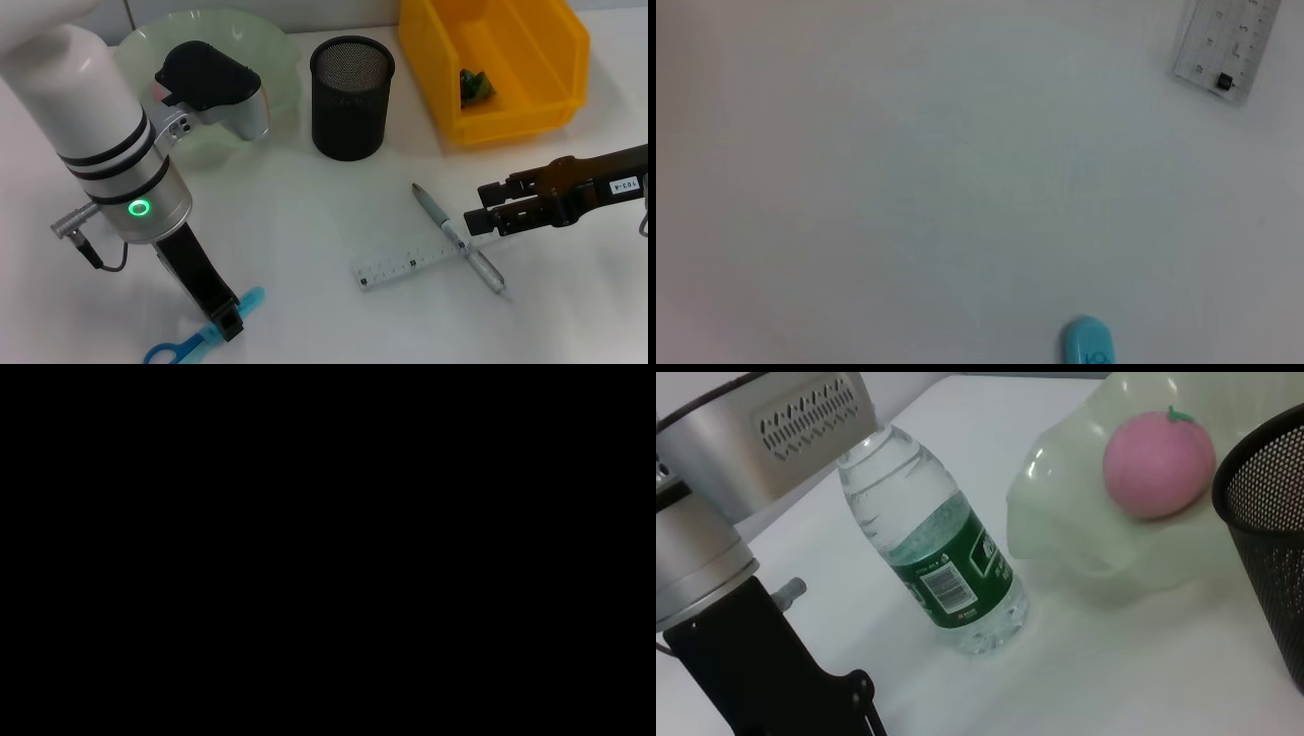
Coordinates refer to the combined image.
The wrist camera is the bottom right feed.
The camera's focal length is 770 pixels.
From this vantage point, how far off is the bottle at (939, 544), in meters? 0.427 m
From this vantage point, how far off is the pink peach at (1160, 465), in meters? 0.444 m
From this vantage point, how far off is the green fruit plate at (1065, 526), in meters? 0.489 m
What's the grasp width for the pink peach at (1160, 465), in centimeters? 6.5 cm
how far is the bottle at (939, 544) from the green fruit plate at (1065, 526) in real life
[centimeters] 10.1 cm
